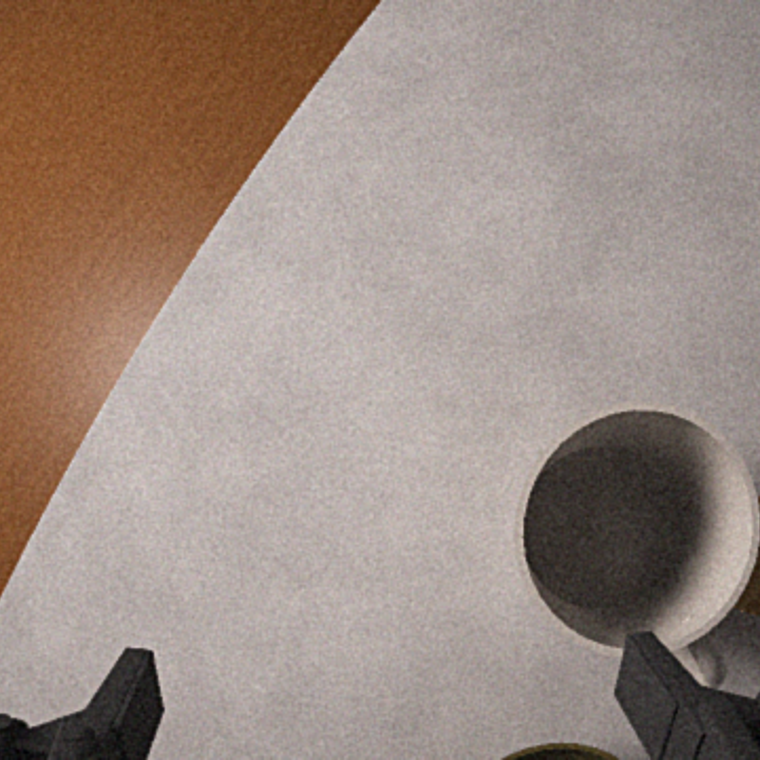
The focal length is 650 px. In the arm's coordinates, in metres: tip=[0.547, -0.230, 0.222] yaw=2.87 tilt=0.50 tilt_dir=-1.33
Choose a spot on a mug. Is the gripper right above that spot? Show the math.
Mug: at (638, 533)
Where the gripper would land: (465, 593)
Offset right in the image ≈ 0.088 m
Offset up in the image ≈ 0.026 m
Image right, in the arm's axes = (cos(yaw), sin(yaw)) = (cos(2.87), sin(2.87)) = (-0.963, 0.268)
Image up, in the arm's axes = (-sin(yaw), cos(yaw)) = (-0.268, -0.963)
Move = offset right · image right + offset up · image up = 0.088 · (-0.963, 0.268) + 0.026 · (-0.268, -0.963) = (-0.092, -0.001) m
Target = tip + move = (0.547, -0.230) + (-0.092, -0.001) = (0.455, -0.231) m
Distance to move = √((-0.092)² + (-0.001)²) = 0.092 m
Lined up (within 0.02 m)? 0.092 ≥ 0.02, so no
